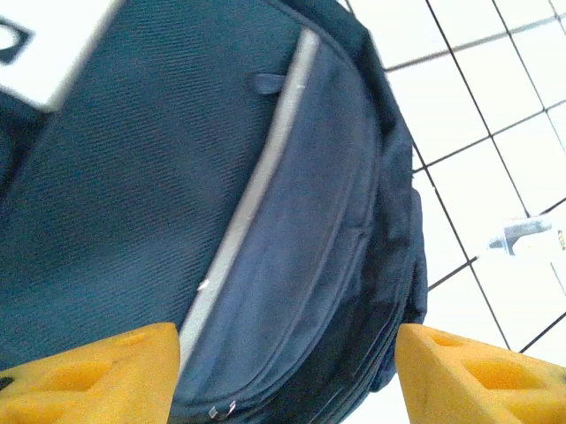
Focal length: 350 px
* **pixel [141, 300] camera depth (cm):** 17.9
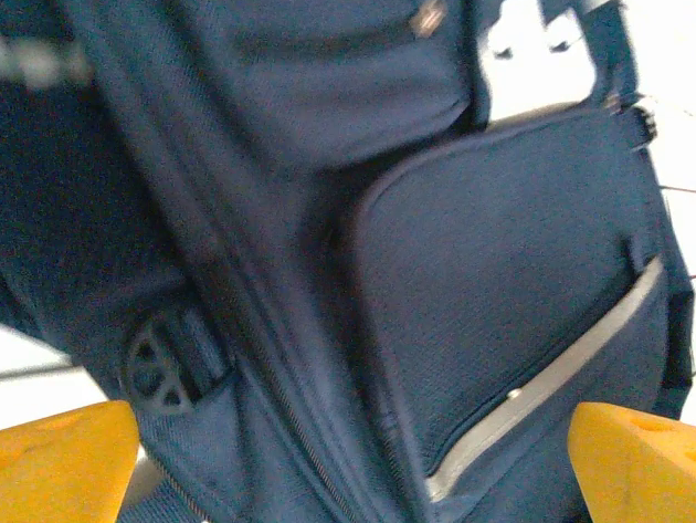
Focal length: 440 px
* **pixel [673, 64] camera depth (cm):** 52.6
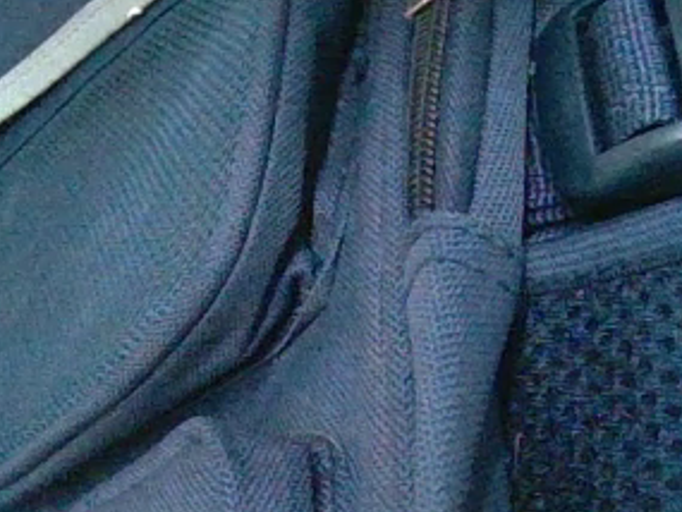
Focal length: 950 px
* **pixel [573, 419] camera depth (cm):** 11.9
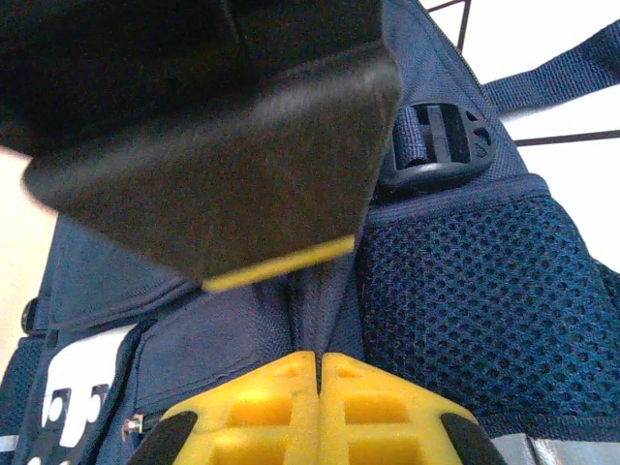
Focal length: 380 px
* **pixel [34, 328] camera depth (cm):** 29.7
